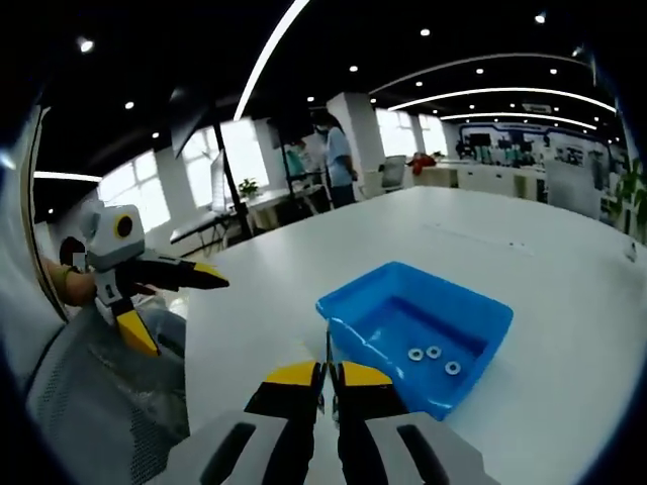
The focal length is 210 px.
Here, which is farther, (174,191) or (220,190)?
(174,191)

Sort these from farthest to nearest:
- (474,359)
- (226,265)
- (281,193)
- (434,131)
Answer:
(434,131), (281,193), (226,265), (474,359)

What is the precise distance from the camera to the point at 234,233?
2042mm

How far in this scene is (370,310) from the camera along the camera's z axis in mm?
254

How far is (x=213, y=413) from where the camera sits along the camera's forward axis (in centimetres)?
15.3

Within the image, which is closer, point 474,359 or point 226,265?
point 474,359

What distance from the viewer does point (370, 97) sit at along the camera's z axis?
337.6 cm

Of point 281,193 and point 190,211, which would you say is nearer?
point 281,193

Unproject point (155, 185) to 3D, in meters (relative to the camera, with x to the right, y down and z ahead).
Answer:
(-3.320, -1.431, 2.982)

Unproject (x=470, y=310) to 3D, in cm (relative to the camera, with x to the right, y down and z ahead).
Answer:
(14.3, 5.1, 17.3)

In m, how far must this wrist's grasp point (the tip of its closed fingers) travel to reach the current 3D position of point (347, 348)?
0.080

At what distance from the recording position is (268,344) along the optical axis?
0.808 feet

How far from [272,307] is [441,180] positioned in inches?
112.43

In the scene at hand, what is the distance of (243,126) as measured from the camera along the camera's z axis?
11.403 ft

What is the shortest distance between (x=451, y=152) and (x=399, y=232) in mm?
6691

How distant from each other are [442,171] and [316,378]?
2.972m

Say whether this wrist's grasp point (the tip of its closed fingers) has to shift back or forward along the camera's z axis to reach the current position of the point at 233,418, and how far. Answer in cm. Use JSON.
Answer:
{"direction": "back", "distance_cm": 7.7}

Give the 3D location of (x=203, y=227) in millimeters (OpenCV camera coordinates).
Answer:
(-442, -113, 677)

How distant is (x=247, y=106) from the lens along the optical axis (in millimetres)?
3167

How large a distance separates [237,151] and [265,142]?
2.006 feet

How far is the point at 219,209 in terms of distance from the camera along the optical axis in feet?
2.535

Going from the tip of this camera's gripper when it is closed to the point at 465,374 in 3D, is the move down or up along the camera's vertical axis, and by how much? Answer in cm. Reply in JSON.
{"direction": "down", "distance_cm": 4.4}

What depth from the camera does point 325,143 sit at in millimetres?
1821

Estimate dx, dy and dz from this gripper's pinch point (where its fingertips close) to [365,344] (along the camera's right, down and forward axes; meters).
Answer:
(0.028, 0.008, 0.039)

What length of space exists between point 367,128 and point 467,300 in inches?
166.45

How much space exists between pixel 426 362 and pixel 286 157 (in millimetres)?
1931

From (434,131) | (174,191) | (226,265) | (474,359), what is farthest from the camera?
(434,131)
